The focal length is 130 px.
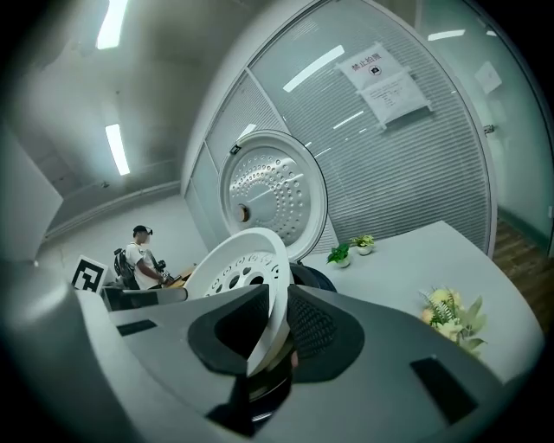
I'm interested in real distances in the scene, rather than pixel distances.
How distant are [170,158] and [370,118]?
3574 millimetres

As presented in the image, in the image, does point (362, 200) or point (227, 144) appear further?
point (227, 144)

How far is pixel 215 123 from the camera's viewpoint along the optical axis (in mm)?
1295

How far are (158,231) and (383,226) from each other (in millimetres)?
4026

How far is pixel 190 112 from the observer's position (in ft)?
4.91

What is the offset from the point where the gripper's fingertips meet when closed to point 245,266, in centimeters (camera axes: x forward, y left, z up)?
(6.5, 3.5, -1.0)

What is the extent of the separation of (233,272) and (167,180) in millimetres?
3891

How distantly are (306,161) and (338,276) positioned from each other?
1.438 feet

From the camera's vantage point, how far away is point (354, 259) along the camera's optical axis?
1.601ft

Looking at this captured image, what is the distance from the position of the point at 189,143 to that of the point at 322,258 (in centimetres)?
264.4

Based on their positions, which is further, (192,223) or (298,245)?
(192,223)

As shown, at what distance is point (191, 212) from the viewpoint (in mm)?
3009

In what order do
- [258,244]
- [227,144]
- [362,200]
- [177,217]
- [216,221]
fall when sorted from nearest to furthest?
[258,244] → [362,200] → [227,144] → [216,221] → [177,217]

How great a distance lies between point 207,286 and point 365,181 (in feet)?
2.87

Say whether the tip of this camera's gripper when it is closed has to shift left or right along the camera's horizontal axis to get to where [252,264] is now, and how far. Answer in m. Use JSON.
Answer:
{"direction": "left", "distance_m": 0.024}

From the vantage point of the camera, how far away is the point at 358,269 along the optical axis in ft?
1.36

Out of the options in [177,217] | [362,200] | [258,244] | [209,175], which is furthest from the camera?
[177,217]

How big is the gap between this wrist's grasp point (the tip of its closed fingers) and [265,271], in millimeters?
43

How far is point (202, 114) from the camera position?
135.9 centimetres

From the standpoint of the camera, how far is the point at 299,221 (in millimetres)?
226

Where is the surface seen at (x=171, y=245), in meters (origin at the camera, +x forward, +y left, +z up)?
(2.696, 2.553, -0.597)

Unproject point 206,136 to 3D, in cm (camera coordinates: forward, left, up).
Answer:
(147.4, 94.1, 115.5)

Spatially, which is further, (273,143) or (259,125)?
(259,125)

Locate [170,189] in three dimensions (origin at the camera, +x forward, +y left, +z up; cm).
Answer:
(284.8, 277.9, 82.1)

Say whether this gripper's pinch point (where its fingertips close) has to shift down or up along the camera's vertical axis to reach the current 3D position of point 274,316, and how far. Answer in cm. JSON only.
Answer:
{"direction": "down", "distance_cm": 2.9}

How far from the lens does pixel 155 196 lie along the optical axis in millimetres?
2659

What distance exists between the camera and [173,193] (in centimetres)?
296.5
